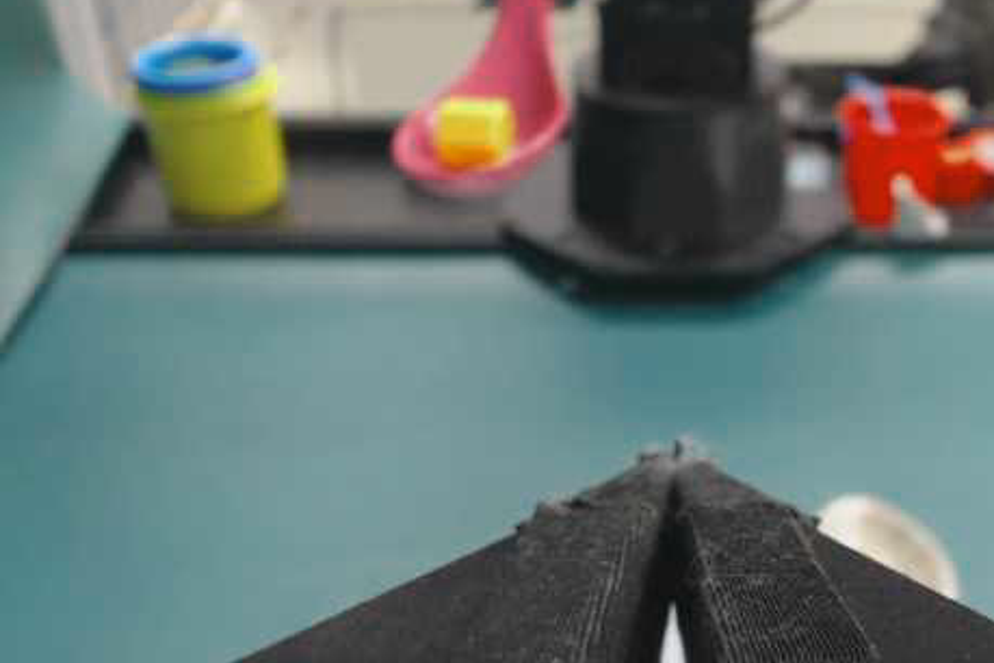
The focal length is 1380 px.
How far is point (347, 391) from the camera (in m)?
0.614
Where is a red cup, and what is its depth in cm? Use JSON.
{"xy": [893, 152], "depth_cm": 76.1}
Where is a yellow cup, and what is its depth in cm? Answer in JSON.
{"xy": [213, 124], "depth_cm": 70.8}
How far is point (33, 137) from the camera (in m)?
0.710
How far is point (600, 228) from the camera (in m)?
0.702
